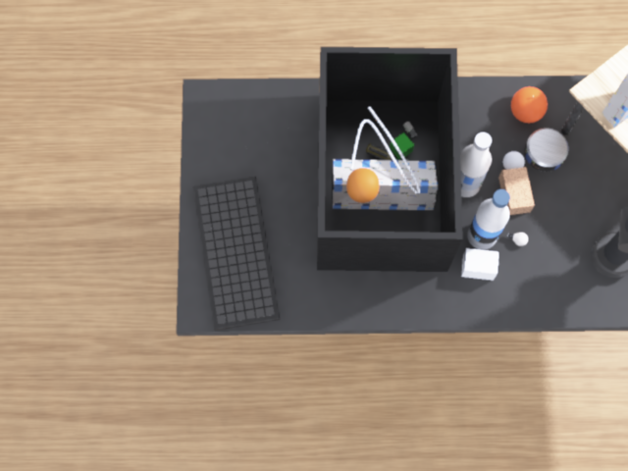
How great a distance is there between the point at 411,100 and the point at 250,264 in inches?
19.15

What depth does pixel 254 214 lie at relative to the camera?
2154mm

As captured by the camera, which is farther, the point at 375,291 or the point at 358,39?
the point at 358,39

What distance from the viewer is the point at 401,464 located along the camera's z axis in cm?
277.0

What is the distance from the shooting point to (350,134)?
2221 mm

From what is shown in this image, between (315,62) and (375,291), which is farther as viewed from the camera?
(315,62)

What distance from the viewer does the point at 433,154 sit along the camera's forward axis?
2209 mm

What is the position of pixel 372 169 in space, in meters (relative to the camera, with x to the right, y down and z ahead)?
(0.112, -0.127, 2.062)

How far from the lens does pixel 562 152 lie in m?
2.177

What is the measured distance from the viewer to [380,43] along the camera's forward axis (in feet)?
10.273

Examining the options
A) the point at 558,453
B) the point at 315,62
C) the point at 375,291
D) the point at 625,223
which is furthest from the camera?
the point at 315,62

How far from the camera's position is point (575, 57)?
3.120 m

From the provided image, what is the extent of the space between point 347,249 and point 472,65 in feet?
4.232

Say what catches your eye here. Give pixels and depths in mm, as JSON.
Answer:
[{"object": "bottle", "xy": [490, 221], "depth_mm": 2005}, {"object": "box", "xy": [517, 189], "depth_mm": 2144}]

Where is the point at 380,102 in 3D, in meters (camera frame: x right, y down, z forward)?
(0.138, -0.278, 2.244)

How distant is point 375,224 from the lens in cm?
216.4

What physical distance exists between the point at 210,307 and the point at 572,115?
0.814 meters

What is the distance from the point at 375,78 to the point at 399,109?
12.1cm
